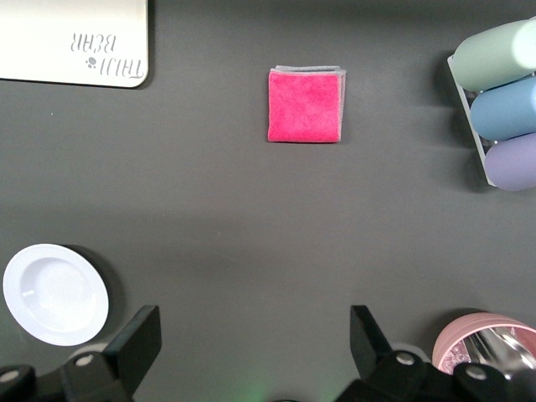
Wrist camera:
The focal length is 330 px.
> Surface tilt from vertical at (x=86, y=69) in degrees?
90
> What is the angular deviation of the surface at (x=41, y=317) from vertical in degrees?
64
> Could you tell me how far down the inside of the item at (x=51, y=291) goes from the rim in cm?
2.7
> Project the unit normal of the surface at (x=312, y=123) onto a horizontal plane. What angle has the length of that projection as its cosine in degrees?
89
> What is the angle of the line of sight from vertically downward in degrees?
14
